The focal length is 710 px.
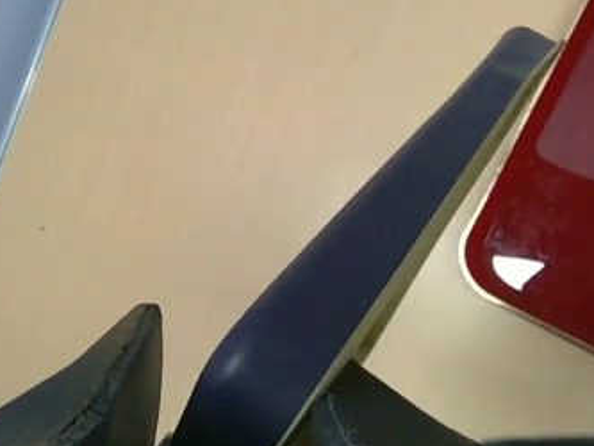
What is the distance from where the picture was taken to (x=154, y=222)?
521mm

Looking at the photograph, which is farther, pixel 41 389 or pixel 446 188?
pixel 446 188

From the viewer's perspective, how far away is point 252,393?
0.09 m

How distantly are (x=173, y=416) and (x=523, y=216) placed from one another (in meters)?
0.27

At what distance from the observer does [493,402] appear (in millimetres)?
406

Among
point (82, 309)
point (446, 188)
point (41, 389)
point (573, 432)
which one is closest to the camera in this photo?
point (41, 389)

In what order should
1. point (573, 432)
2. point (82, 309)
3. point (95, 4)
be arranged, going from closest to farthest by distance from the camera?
point (573, 432) → point (82, 309) → point (95, 4)

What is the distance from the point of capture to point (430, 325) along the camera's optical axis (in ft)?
1.40

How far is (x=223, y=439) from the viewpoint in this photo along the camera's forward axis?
95 mm

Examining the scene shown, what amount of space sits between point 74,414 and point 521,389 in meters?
0.36

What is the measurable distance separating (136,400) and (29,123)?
0.54 metres

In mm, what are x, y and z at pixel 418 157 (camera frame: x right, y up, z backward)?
(20, 11, -122)

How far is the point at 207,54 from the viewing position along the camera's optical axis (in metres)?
0.52

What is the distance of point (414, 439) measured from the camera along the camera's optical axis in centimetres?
7.8

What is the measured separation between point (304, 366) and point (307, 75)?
0.41 metres

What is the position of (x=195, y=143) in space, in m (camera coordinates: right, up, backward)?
(-0.075, 0.058, -0.516)

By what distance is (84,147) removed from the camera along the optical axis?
1.844 ft

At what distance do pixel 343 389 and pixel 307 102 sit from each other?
1.311 feet

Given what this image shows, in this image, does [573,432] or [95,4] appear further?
[95,4]

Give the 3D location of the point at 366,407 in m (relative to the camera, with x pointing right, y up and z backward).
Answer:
(0.009, -0.023, -0.090)

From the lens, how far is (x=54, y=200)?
1.864ft

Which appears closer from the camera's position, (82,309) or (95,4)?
(82,309)

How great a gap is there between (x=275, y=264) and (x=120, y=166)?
0.520 ft
